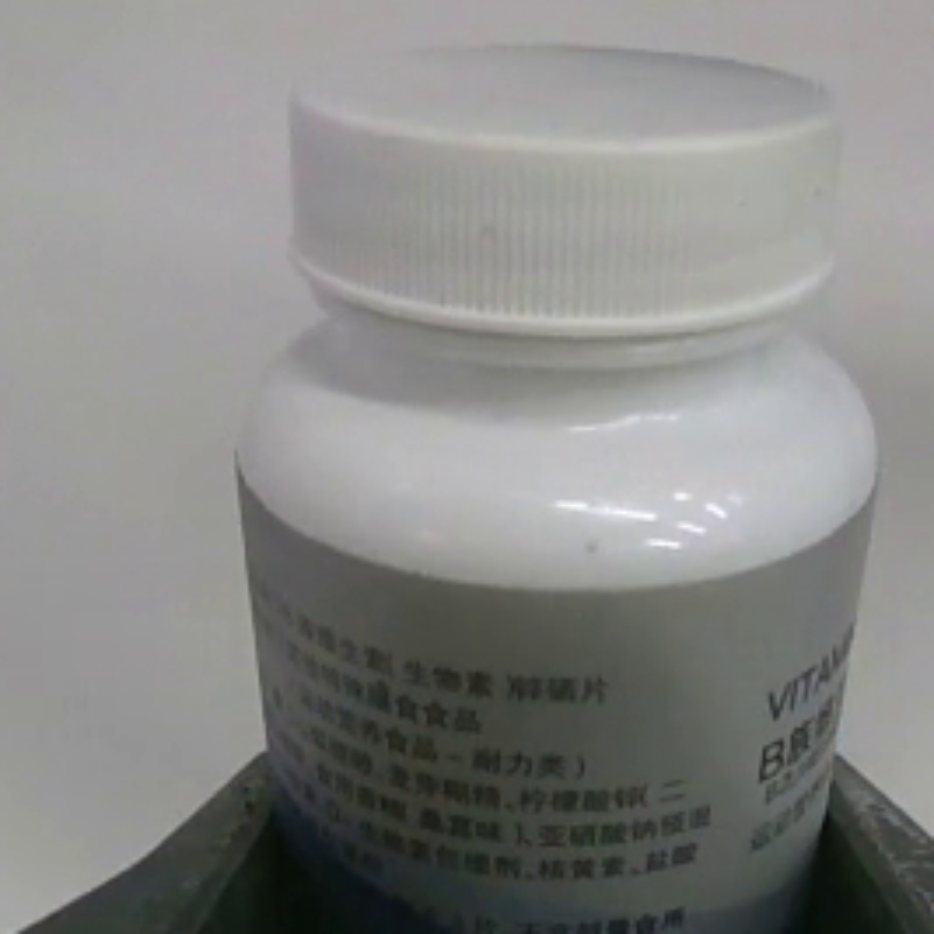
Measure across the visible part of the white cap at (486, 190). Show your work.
True span ≈ 3.6 cm
Edge pixels: (295, 190), (834, 190)
Span in pixels = 834 - 295 = 539 px
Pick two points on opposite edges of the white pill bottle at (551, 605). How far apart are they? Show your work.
True span ≈ 4.5 cm
Edge pixels: (257, 605), (855, 605)
Span in pixels = 855 - 257 = 598 px
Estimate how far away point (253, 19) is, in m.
0.49
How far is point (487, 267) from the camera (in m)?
0.08
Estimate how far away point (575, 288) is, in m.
0.08
